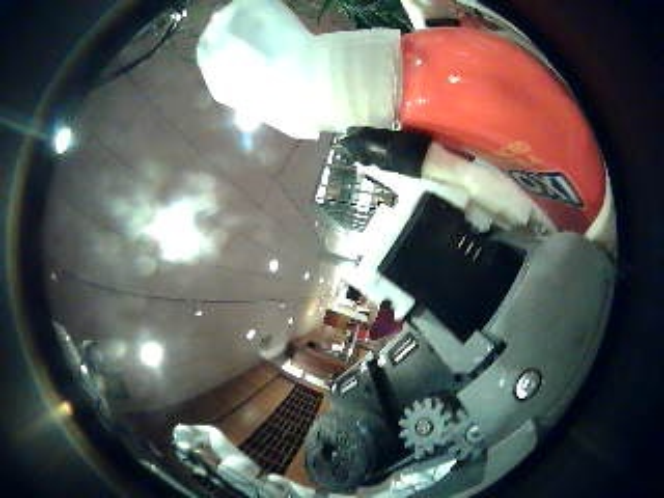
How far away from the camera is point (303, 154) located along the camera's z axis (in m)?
3.43

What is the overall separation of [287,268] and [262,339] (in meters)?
2.05

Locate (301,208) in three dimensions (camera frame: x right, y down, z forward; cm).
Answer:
(-73.5, -95.1, 398.0)

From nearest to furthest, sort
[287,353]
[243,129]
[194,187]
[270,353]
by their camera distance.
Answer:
[194,187] → [243,129] → [270,353] → [287,353]

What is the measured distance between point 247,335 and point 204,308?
5.006ft

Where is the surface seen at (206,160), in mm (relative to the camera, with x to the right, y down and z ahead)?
(-1618, -1107, 1562)

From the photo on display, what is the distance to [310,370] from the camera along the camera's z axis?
4.40 m

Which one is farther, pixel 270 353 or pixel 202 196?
pixel 270 353

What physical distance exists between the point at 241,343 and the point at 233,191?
124.83 inches

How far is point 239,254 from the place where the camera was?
255.7 cm

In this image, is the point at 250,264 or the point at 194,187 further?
the point at 250,264

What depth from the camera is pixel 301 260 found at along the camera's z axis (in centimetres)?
466.8

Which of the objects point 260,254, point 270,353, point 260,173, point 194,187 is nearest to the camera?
point 194,187

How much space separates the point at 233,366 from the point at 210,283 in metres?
2.29

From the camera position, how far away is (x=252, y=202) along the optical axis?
2520 mm

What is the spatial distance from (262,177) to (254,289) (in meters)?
2.24

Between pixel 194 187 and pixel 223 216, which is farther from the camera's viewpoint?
pixel 223 216

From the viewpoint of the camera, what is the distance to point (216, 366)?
87.77 inches

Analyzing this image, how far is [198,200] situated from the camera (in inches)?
64.42

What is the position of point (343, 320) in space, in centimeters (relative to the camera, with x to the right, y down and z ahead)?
(49.8, 291.1, 578.8)

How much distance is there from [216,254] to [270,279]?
1.60m

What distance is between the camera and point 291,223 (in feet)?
12.31

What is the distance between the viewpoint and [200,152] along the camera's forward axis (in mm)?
1436
